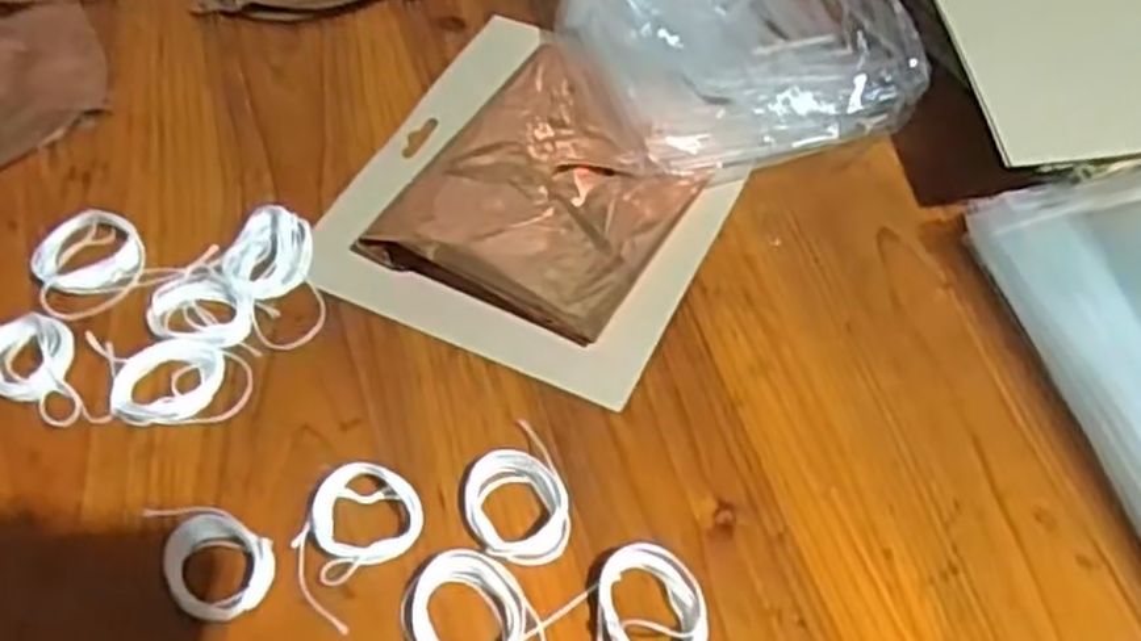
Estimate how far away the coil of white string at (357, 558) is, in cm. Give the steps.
Opposite edges: (397, 473), (303, 596)
True size ≈ 5.5 cm
Size in pixels = sqrt((397 - 303)^2 + (596 - 473)^2) = 155 px
Focal length ≈ 1010 px
Distance = focal length * true size / size in pixels = 1010 * 5.5 / 155 = 35.8 cm
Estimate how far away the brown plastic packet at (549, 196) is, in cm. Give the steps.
Opposite edges: (578, 57), (380, 264)
True size ≈ 12.9 cm
Size in pixels = sqrt((578 - 380)^2 + (264 - 57)^2) = 286 px
Distance = focal length * true size / size in pixels = 1010 * 12.9 / 286 = 45.6 cm
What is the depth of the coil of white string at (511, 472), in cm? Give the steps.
Opposite edges: (519, 420), (519, 564)
True size ≈ 5.2 cm
Size in pixels = 564 - 420 = 144 px
Distance = focal length * true size / size in pixels = 1010 * 5.2 / 144 = 36.5 cm
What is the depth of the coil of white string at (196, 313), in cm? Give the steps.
Opposite edges: (146, 310), (254, 310)
True size ≈ 4.5 cm
Size in pixels = 254 - 146 = 108 px
Distance = focal length * true size / size in pixels = 1010 * 4.5 / 108 = 42.1 cm
